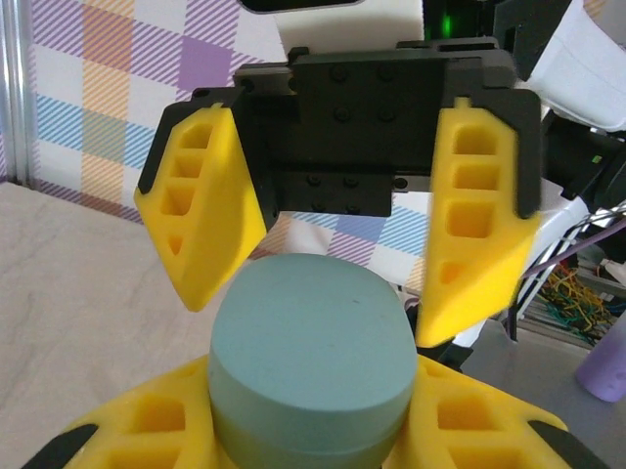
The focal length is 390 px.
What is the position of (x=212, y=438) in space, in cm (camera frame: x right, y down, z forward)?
(-1.5, 3.2, 6.0)

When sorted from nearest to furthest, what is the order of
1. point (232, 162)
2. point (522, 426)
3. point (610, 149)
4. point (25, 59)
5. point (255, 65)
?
point (522, 426), point (232, 162), point (255, 65), point (610, 149), point (25, 59)

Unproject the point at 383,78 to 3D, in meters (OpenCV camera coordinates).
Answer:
(0.026, -0.054, 0.130)

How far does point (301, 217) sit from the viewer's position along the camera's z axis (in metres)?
0.759

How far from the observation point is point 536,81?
0.254 metres

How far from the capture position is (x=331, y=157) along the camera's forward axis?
0.519 feet

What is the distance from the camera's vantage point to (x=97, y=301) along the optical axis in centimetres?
52.7

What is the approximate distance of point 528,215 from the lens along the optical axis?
0.293ft

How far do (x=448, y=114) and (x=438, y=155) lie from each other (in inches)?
0.58

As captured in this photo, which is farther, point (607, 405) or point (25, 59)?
point (25, 59)

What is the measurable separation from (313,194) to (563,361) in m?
0.770

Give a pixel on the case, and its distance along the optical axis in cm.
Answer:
(308,352), 6.4 cm

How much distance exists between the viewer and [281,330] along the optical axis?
69mm

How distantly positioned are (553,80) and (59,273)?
0.627 meters

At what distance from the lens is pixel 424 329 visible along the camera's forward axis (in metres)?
0.088

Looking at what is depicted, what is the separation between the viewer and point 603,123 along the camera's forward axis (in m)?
0.329

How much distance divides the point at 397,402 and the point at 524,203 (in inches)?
2.31

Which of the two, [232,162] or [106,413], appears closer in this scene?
[106,413]
